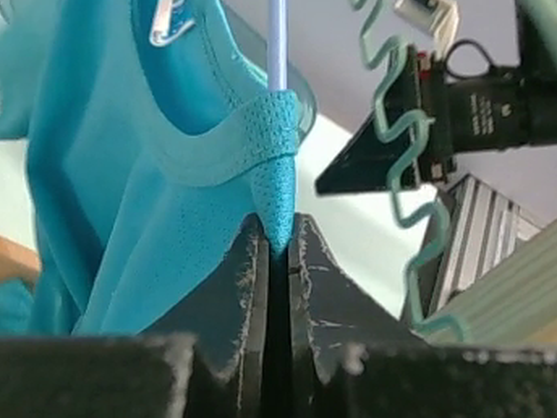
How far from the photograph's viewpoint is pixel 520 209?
94.2 cm

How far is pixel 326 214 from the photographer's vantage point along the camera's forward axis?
0.79 metres

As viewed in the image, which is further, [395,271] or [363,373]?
[395,271]

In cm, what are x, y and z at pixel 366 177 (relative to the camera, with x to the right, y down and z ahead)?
(6.5, -2.4, 46.5)

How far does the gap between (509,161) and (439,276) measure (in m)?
0.22

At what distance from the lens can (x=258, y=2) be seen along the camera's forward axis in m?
0.87

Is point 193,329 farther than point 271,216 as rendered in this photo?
No

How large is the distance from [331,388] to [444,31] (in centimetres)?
48.2

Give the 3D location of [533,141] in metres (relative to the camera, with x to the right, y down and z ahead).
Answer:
(0.188, -0.050, 0.460)

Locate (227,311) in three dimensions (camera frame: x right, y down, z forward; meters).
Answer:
(-0.007, 0.014, 0.089)

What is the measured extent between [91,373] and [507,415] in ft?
0.07

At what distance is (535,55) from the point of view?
42.5 cm

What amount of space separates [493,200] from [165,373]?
0.95 m

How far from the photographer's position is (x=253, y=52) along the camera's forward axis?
2.569ft

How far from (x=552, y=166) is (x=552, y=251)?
68.2 centimetres

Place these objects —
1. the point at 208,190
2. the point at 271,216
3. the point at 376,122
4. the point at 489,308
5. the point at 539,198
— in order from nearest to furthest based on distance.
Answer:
1. the point at 271,216
2. the point at 208,190
3. the point at 489,308
4. the point at 376,122
5. the point at 539,198

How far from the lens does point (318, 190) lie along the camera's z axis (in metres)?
0.48

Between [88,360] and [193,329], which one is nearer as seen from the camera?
[88,360]

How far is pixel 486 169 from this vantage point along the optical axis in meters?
0.93

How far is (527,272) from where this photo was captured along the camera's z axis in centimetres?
27.0

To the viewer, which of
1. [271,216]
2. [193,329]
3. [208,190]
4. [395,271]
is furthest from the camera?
[395,271]

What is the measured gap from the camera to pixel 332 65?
0.90 metres

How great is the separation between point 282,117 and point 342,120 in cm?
80.9
